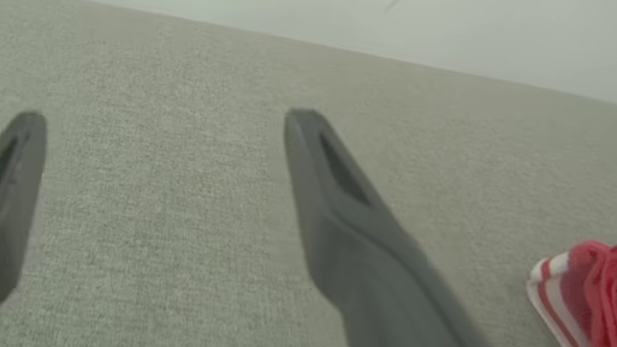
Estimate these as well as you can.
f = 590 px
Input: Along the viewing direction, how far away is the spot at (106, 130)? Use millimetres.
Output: Approx. 287 millimetres
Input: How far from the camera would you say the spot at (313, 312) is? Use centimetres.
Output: Approx. 24.7 centimetres
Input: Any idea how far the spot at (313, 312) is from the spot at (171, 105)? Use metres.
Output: Approx. 0.144 metres
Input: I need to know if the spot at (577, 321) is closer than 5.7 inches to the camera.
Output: No
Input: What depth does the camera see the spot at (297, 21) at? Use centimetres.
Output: Approx. 65.0 centimetres
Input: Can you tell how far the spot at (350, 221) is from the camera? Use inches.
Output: Approx. 3.4 inches
